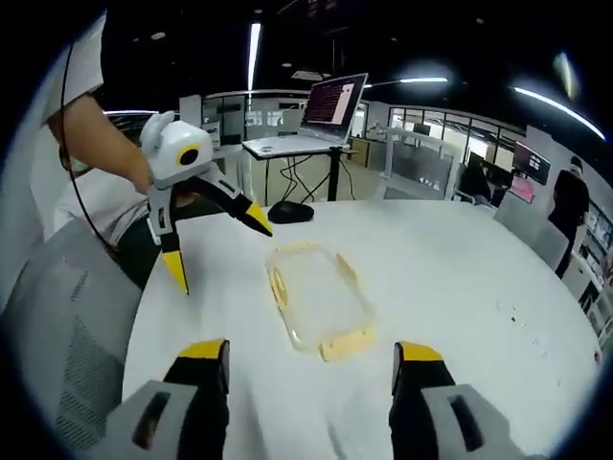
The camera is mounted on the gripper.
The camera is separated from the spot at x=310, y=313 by 240 mm.
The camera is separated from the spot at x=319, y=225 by 425 mm.
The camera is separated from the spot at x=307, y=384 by 164 mm.
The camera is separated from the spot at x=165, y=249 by 176 mm.
